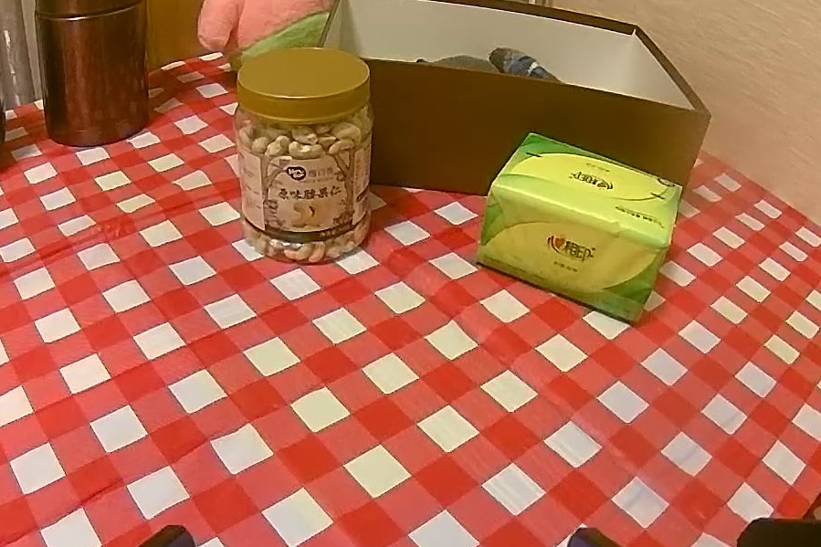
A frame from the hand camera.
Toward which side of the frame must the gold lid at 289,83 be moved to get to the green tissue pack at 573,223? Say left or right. right
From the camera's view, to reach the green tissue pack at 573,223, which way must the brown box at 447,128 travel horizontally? right
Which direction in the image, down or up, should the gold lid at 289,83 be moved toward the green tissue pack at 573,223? down
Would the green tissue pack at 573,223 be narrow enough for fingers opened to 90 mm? No
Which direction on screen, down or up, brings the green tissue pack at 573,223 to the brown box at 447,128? up
